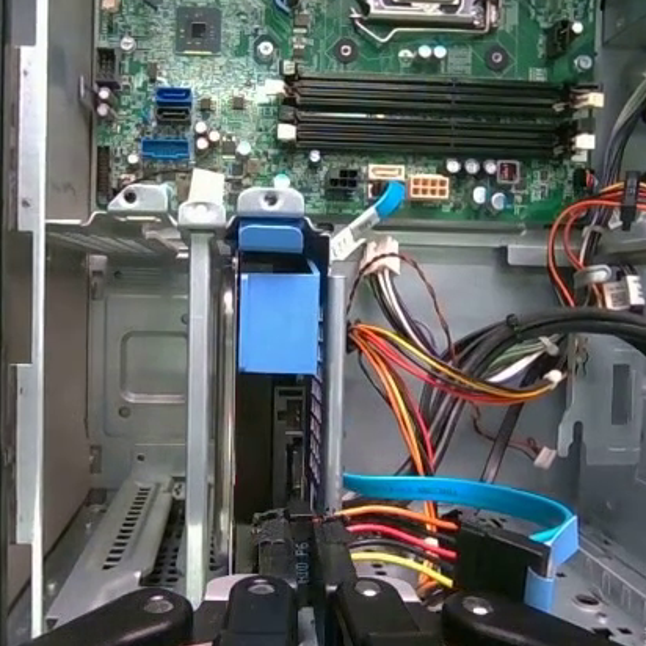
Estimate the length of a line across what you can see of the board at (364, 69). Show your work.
True span ≈ 24.0 cm
Endpoints: (112, 66), (592, 73)
Span in pixels = √((592 − 112)² + (73 − 66)²) = 480 px
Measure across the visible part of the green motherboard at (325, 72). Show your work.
True span ≈ 24.7 cm
Endpoints: (96, 72), (591, 72)
Span in pixels = 591 − 96 = 495 px
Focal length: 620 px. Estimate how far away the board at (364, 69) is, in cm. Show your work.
Distance = focal length × true span ÷ span in pixels = 620 × 24.0 ÷ 480 = 31.0 cm
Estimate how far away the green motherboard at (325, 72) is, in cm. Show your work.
Distance = focal length × true span ÷ span in pixels = 620 × 24.7 ÷ 495 = 30.9 cm
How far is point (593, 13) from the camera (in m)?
0.313
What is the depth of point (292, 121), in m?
0.289
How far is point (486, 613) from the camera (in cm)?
10.3
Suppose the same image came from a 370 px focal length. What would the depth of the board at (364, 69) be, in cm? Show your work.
Distance = focal length × true span ÷ span in pixels = 370 × 24.0 ÷ 480 = 18.5 cm
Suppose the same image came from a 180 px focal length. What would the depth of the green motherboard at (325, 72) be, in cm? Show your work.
Distance = focal length × true span ÷ span in pixels = 180 × 24.7 ÷ 495 = 9.0 cm
